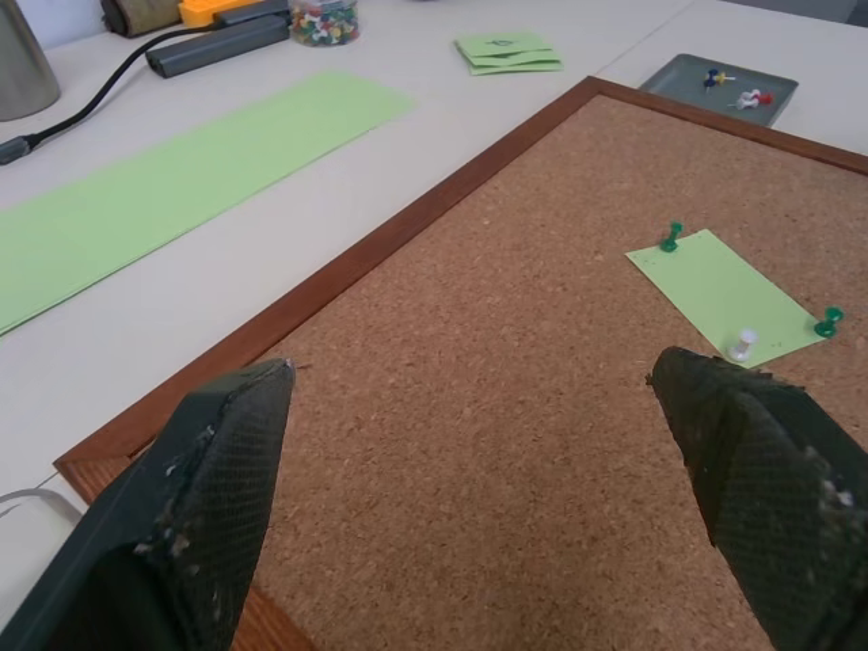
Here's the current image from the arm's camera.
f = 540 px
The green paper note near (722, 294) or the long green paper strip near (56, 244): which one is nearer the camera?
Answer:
the green paper note
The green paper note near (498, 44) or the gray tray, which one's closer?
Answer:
the gray tray
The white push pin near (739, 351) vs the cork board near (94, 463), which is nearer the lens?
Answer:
the cork board
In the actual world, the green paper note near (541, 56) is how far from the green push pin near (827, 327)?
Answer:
32.5 cm
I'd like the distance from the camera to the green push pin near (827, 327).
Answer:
21.9 cm
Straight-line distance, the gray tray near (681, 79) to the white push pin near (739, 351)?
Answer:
28.0 cm
